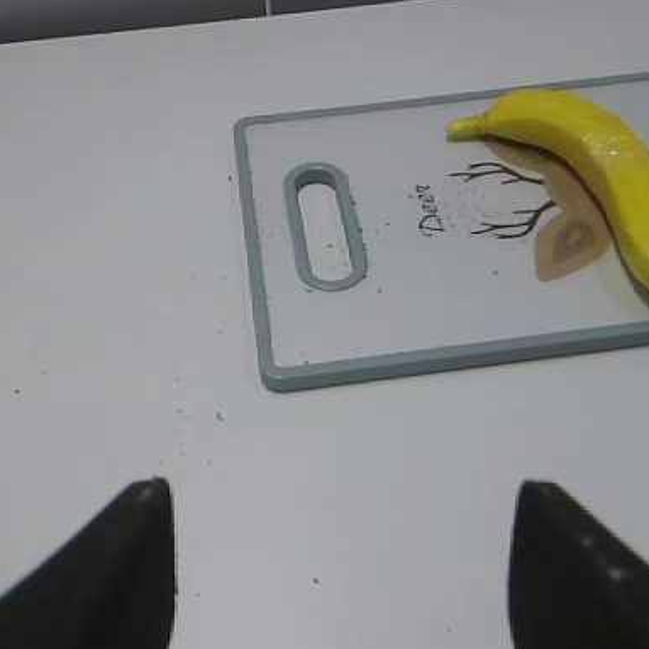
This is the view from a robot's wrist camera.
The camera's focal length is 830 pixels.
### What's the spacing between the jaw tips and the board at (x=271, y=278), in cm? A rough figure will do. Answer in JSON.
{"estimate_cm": 36}

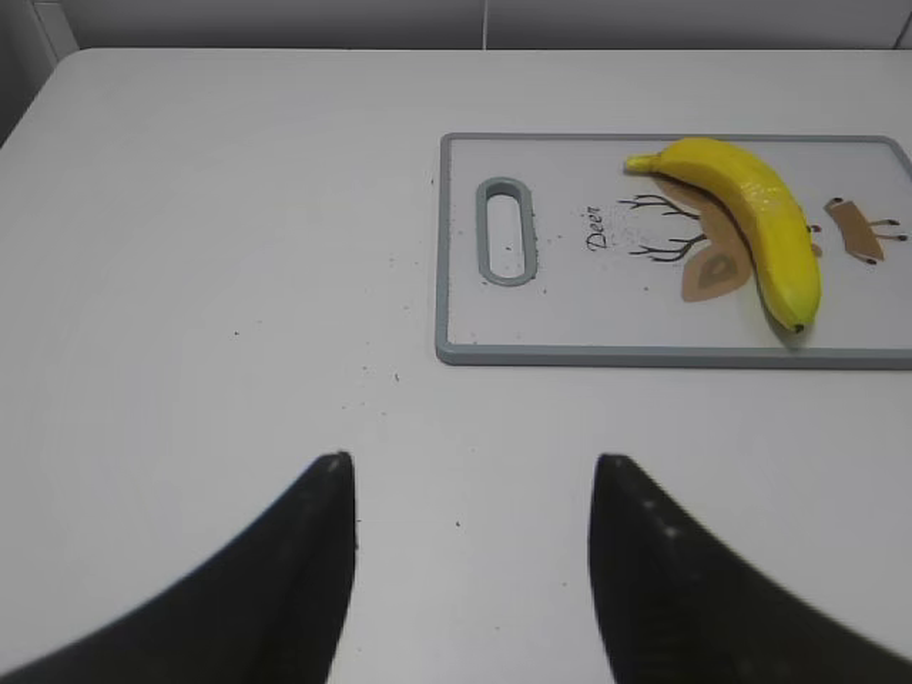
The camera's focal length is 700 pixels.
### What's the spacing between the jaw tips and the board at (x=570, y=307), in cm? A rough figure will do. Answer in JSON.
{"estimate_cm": 34}

